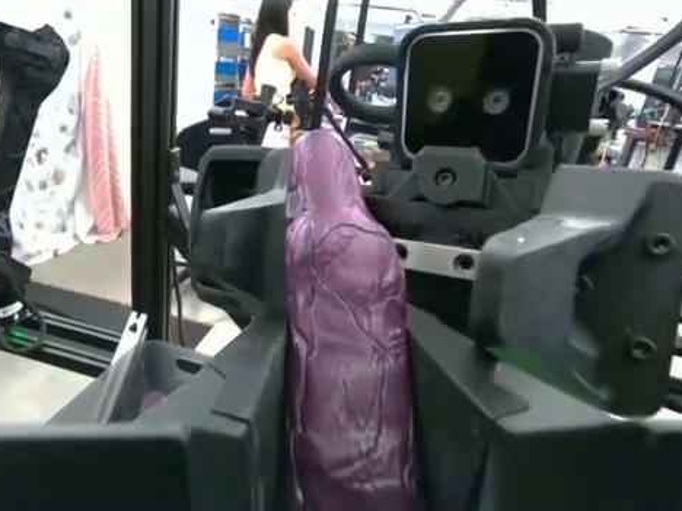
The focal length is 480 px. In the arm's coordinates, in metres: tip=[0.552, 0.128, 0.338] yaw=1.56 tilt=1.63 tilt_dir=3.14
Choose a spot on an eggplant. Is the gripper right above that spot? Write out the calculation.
Eggplant: at (346, 315)
Going straight down, the gripper lands at: (327, 329)
Offset right in the image ≈ 0.000 m
Offset up in the image ≈ -0.017 m, ignoring height (the point only appears above the landing spot because of the viewpoint)
Image right, in the arm's axes = (cos(yaw), sin(yaw)) = (cos(1.56), sin(1.56)) = (0.011, 1.000)
Image up, in the arm's axes = (-sin(yaw), cos(yaw)) = (-1.000, 0.011)
Move = offset right · image right + offset up · image up = 0.000 · (0.011, 1.000) + (-0.017) · (-1.000, 0.011) = (0.017, 0.000) m
Target = tip + move = (0.552, 0.128) + (0.017, 0.000) = (0.569, 0.128) m
Distance to move = √(0.017² + 0.000²) = 0.017 m
Lined up (within 0.02 m)? 0.017 < 0.02, so yes
